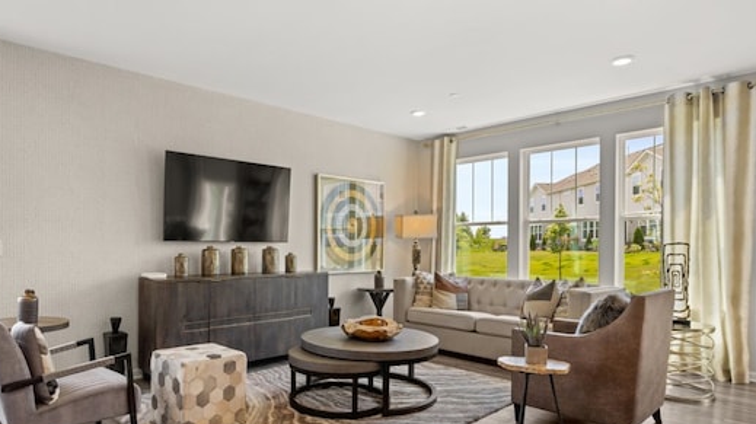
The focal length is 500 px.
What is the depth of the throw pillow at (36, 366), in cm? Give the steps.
Edges: (18, 321), (50, 404)
Physical size ~ 42.1 cm
Apparent size = sqrt((50 - 18)**2 + (404 - 321)**2) = 89 px
Distance from the camera = focal length * physical size / apparent size = 500 * 42.1 / 89 = 236.5 cm
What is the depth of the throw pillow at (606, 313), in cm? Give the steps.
Edges: (575, 333), (627, 294)
Physical size ~ 39.1 cm
Apparent size = sqrt((627 - 575)**2 + (333 - 294)**2) = 65 px
Distance from the camera = focal length * physical size / apparent size = 500 * 39.1 / 65 = 300.8 cm
